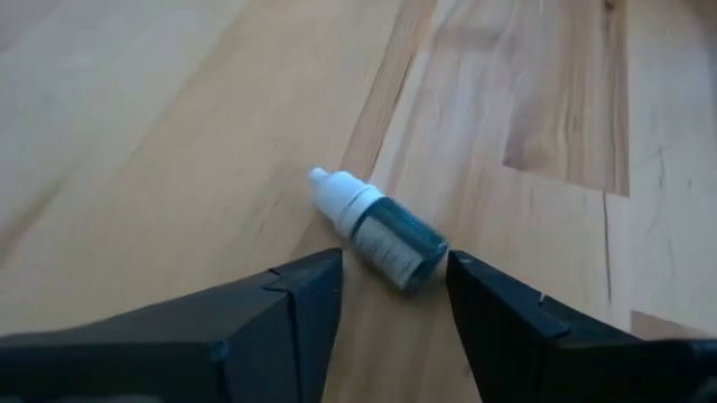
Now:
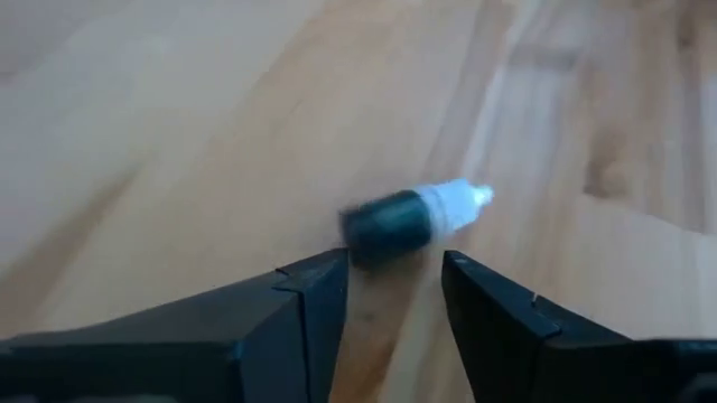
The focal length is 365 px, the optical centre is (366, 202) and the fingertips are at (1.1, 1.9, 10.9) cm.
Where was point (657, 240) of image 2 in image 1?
[577, 205]
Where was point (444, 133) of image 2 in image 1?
[364, 121]
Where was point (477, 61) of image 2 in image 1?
[399, 47]
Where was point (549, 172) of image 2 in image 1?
[470, 149]
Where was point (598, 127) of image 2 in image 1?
[520, 101]
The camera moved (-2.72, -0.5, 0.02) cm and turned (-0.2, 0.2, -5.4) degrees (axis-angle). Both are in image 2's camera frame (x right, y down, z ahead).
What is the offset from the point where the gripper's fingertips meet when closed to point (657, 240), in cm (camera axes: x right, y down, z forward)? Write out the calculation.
In image 1: (577, 205)
Lens distortion: small
Corrected for the turn = (577, 205) rotated by (0.2, -0.2, 5.4) degrees = (574, 223)
Parallax in x = 574 − 657 = -83 px
Pixels from centre = 574 − 366 = 208 px
Depth = (focal length × move right − pixels from centre × move ahead) / parallax = (365 × (-2.72) − 208 × 0.02) / (-83) = (-992.8 − 4.16) / (-83) = -996.96 / (-83) = 12.0 cm
Right of the camera = (x − centre x) × depth / focal length = (657 − 366) × 12.0 / 365 = 9.6 cm
Down from the camera = (y − centre y) × depth / focal length = (240 − 202) × 12.0 / 365 = 1.2 cm
Offset = (right, down, depth) − fingertips = (9.6, 1.2, 12.0) − (1.1, 1.9, 10.9) = (8.5, -0.7, 1.1) cm
Between the fingers? no
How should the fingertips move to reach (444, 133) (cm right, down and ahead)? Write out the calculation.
In image 1: (364, 121)
Lens distortion: small
Corrected for the turn = (364, 121) rotated by (0.2, -0.2, 5.4) degrees = (370, 120)
Parallax in x = 370 − 444 = -74 px
Pixels from centre = 370 − 366 = 4 px
Depth = (focal length × move right − pixels from centre × move ahead) / parallax = (365 × (-2.72) − 4 × 0.02) / (-74) = (-992.8 − 0.08) / (-74) = -992.88 / (-74) = 13.4 cm
Right of the camera = (x − centre x) × depth / focal length = (444 − 366) × 13.4 / 365 = 2.9 cm
Down from the camera = (y − centre y) × depth / focal length = (133 − 202) × 13.4 / 365 = -2.5 cm
Offset = (right, down, depth) − fingertips = (2.9, -2.5, 13.4) − (1.1, 1.9, 10.9) = (1.8, -4.4, 2.5) cm
Between the fingers? no
